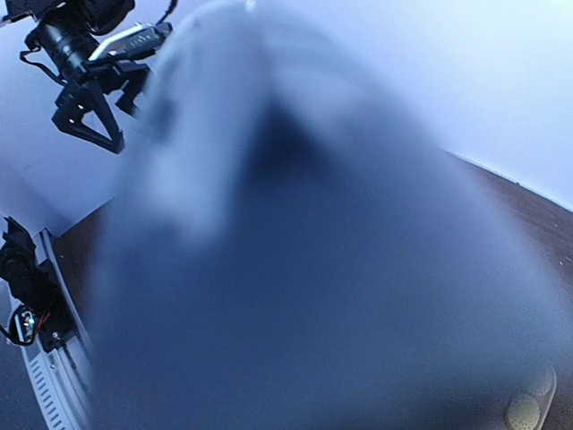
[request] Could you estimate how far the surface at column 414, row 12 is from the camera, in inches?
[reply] 18.8 inches
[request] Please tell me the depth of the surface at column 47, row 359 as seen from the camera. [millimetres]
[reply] 310 millimetres
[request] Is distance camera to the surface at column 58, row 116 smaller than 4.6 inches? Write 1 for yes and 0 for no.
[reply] 0
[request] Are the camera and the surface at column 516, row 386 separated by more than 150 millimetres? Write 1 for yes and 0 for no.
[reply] 1
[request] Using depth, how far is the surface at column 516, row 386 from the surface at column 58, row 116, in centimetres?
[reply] 58.1 centimetres
